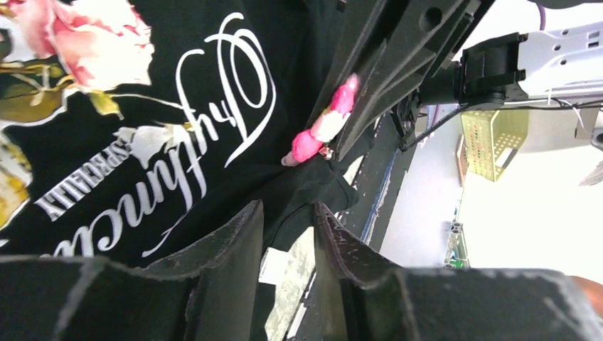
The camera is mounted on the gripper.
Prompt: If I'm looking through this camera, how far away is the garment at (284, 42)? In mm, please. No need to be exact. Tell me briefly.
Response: Roughly 232mm from the viewpoint.

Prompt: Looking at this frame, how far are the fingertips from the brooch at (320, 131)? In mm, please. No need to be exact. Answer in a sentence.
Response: The fingertips are 43mm from the brooch at (320, 131).

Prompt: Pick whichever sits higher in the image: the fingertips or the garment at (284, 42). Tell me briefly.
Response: The garment at (284, 42) is higher in the image.

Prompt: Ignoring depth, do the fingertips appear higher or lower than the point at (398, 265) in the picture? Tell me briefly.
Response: In the picture, the fingertips appear higher than the point at (398, 265).

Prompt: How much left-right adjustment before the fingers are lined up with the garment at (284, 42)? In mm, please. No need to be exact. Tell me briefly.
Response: From here, 8mm to the left.

